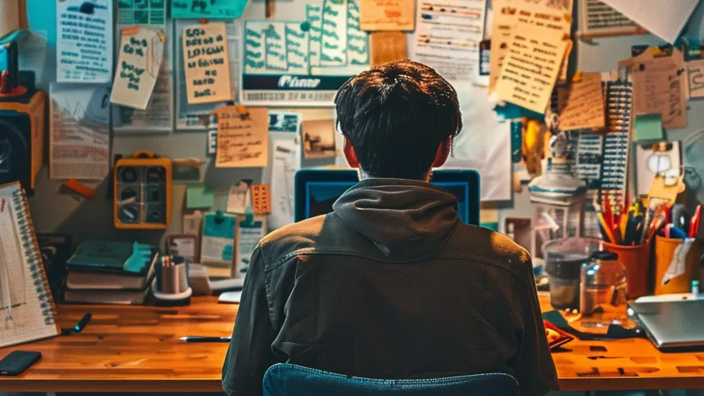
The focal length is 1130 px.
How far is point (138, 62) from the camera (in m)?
2.977
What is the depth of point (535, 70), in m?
2.990
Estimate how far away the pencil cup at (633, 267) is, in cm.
296.9
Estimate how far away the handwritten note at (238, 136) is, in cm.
303.5
